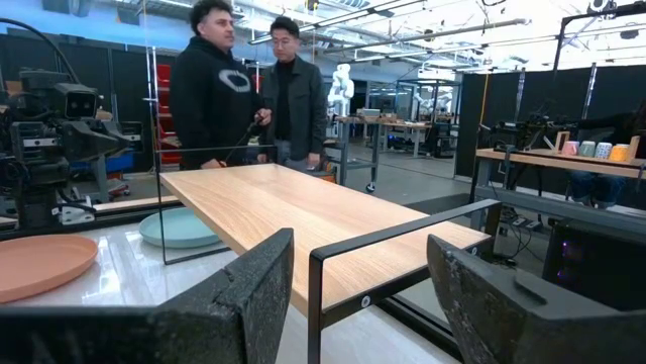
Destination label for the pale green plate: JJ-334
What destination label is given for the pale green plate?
The destination label is JJ-334.
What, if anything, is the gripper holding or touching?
Nothing that can be seen
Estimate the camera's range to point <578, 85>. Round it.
approximately 10 feet
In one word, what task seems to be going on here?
Unclear
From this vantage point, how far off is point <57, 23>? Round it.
approximately 13 feet
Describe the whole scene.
A dark gripper is open in front of a light wooden shelf with a black metal frame, with an orange-brown plate and a pale green plate on the white surface to the left. Two people in dark clothing stand behind it in a large workshop-like room. Another robot arm is on the left, and a row of colorful cups sits on a wooden surface to the right.
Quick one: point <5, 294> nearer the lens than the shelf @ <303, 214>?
no
